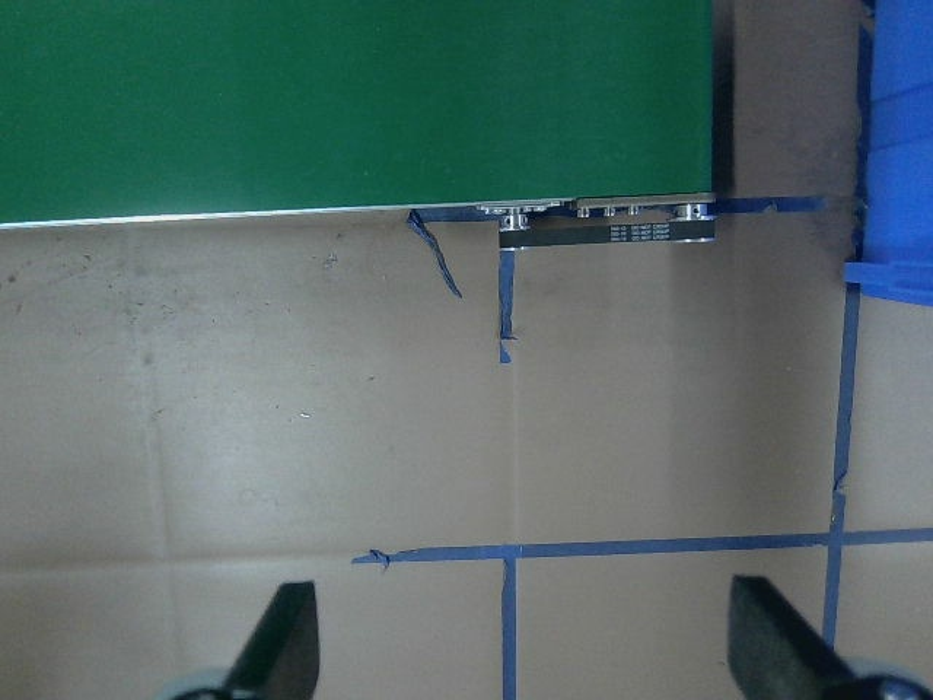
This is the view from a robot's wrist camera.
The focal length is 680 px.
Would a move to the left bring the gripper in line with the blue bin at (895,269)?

no

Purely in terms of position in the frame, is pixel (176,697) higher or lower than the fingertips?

lower

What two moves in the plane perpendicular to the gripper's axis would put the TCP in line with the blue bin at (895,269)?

244 millimeters to the right, 79 millimeters up

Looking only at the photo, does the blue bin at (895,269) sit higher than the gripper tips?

yes

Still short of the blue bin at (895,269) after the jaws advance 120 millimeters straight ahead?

yes

